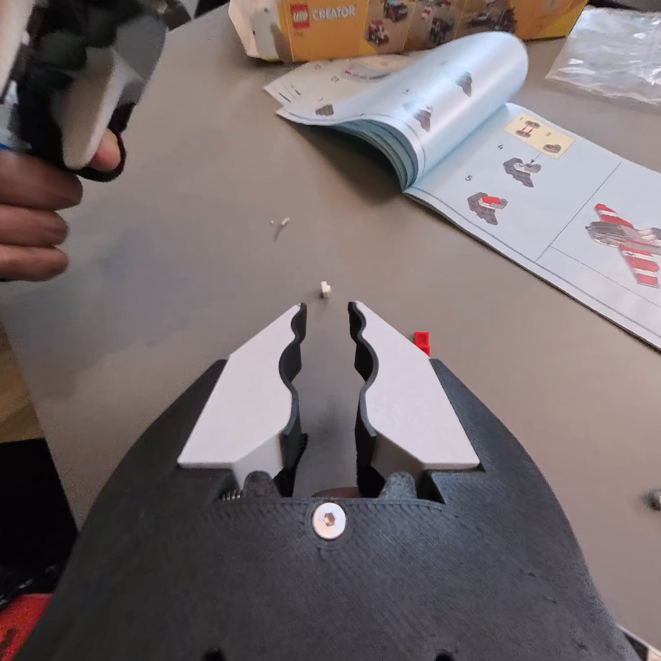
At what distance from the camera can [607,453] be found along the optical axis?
138 millimetres

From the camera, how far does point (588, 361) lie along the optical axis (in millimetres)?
155

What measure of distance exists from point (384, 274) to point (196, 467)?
15.5 centimetres

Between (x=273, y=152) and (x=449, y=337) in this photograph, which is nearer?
(x=449, y=337)

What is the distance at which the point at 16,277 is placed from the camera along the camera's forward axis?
13.6cm

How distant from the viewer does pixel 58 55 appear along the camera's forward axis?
0.386ft

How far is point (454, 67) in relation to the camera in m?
0.19

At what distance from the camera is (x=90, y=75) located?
0.12 meters

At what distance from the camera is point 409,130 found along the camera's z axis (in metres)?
0.17

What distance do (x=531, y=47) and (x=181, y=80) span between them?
339mm

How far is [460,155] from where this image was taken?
21.3 centimetres

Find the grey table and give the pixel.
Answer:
[214, 214]

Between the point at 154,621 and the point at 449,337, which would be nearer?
the point at 154,621

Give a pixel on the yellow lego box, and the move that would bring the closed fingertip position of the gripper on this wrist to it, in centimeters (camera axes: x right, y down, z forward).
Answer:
(411, 24), offset (7.5, -26.1, 9.8)

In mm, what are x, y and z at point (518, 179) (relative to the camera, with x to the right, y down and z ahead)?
(137, -110, 201)

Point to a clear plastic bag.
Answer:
(608,53)

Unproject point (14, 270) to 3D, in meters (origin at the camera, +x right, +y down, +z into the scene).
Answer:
(-0.150, -0.029, 0.132)

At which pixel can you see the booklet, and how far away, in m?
(500, 150), 0.212 m

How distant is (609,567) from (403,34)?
40.6 centimetres

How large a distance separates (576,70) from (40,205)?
1.314ft
